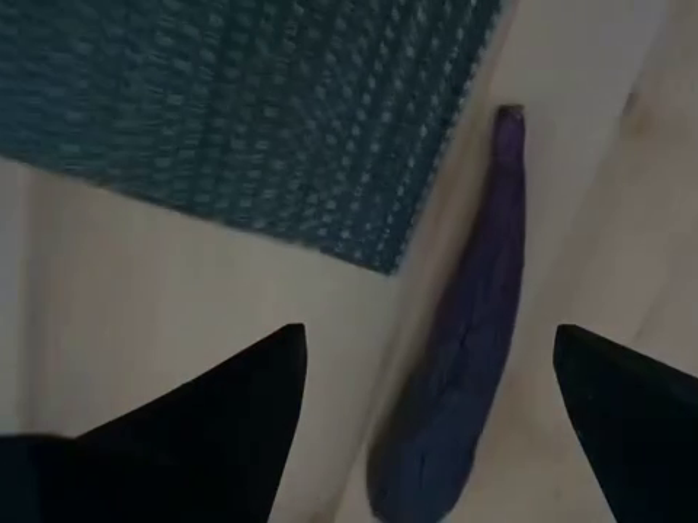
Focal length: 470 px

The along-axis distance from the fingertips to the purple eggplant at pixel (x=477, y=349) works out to 5.7 cm.
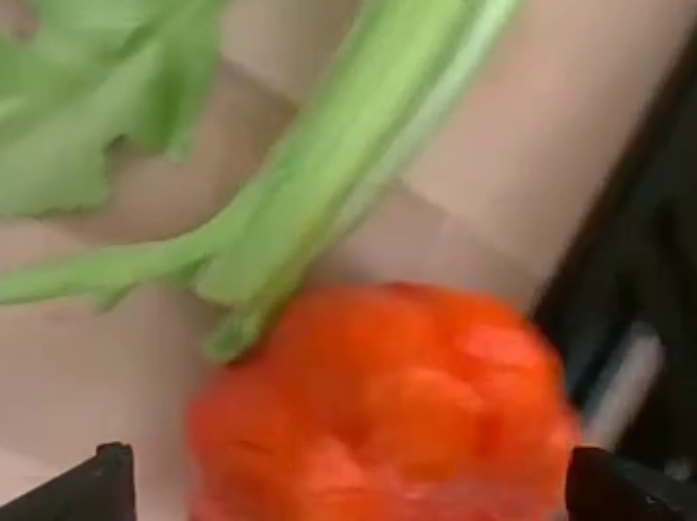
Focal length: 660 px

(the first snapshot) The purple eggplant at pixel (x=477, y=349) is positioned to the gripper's right.
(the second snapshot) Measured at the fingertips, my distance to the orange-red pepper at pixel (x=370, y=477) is 0.6 cm.
